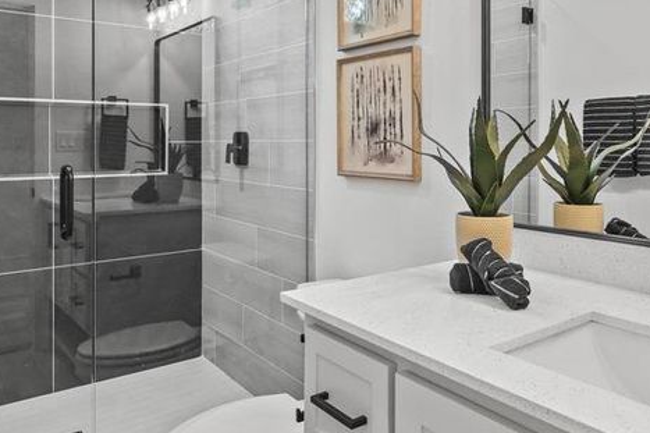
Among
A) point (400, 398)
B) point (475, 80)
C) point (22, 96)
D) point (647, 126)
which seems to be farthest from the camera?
point (22, 96)

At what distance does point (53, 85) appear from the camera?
2.26 metres

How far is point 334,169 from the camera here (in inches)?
88.5

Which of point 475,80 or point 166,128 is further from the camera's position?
point 166,128

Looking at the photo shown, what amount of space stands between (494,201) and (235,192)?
1415mm

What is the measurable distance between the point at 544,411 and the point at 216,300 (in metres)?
2.03

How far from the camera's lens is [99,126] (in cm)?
228

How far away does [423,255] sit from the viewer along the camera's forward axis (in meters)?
1.81

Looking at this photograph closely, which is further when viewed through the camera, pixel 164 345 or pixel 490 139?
pixel 164 345

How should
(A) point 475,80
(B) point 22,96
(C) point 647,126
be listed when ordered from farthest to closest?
(B) point 22,96
(A) point 475,80
(C) point 647,126

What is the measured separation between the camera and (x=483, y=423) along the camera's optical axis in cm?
82

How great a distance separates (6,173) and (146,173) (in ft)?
1.58

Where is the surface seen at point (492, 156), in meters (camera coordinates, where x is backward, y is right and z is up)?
(-1.33, 0.39, 0.14)

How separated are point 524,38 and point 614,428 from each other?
1.03 meters

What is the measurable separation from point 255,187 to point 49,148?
78 centimetres

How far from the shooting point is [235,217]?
2.56m

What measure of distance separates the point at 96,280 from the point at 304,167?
35.1 inches

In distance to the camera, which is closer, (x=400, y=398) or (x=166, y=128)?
(x=400, y=398)

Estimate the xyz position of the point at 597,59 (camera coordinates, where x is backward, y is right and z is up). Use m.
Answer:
(-1.25, 0.62, 0.35)

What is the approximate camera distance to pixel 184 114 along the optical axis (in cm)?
237

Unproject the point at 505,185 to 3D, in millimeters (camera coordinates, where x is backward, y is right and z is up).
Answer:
(-1327, 420, 72)

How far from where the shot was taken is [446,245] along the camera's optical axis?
173cm

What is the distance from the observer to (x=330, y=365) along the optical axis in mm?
1168
